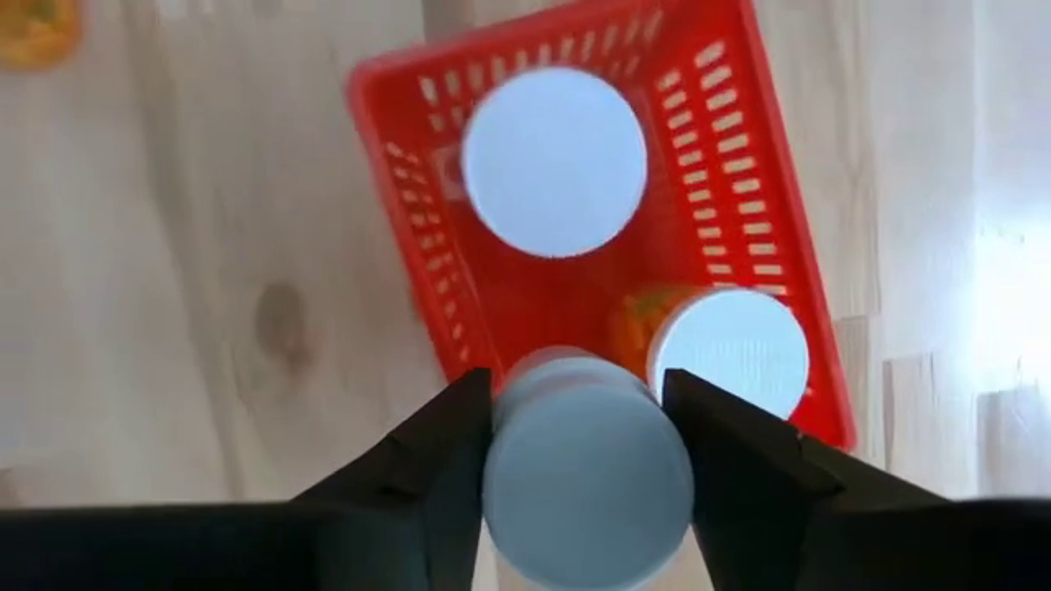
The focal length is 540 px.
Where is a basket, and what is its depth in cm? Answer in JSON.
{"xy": [716, 232], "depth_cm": 19.0}
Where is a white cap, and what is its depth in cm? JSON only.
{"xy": [552, 140], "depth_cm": 12.9}
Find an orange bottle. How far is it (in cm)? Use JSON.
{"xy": [53, 43], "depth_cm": 17.0}
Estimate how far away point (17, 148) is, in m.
0.177
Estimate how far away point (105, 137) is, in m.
0.181
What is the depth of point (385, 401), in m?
0.204
